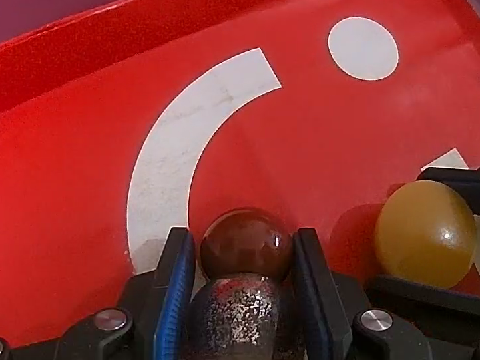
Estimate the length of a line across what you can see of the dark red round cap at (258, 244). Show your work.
Physical size ~ 2.5 cm
Edges: (199, 243), (291, 245)
Size in pixels = sqrt((291 - 199)**2 + (245 - 243)**2) = 92 px
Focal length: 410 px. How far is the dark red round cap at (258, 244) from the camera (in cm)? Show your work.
Depth = focal length * physical size / size in pixels = 410 * 2.5 / 92 = 11.1 cm
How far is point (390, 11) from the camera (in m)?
0.179
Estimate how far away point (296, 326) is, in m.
0.093
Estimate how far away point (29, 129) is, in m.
0.138
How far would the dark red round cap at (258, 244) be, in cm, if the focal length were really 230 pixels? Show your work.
Depth = focal length * physical size / size in pixels = 230 * 2.5 / 92 = 6.2 cm
